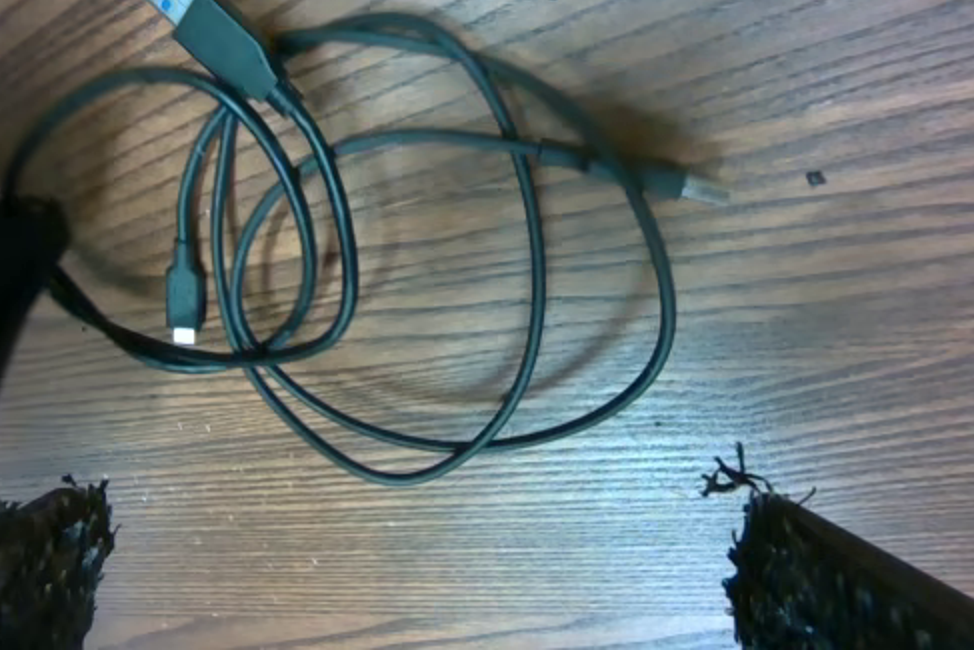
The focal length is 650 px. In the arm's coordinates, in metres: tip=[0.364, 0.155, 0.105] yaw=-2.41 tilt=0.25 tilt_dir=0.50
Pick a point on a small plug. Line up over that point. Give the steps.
Small plug: pixel (187, 297)
Going straight down, the gripper lands at: (518, 271)
Offset right in the image ≈ -0.113 m
Offset up in the image ≈ -0.018 m
Image right, in the arm's axes = (cos(yaw), sin(yaw)) = (cos(-2.41), sin(-2.41)) = (-0.744, -0.668)
Image up, in the arm's axes = (-sin(yaw), cos(yaw)) = (0.668, -0.744)
Move = offset right * image right + offset up * image up = -0.113 * (-0.744, -0.668) + (-0.018) * (0.668, -0.744) = (0.072, 0.089) m
Goal = tip + move = (0.364, 0.155) + (0.072, 0.089) = (0.436, 0.244) m
Distance to move = sqrt(0.072^2 + 0.089^2) = 0.114 m
Lined up before moving (within 0.02 m)? 0.114 >= 0.02, so no
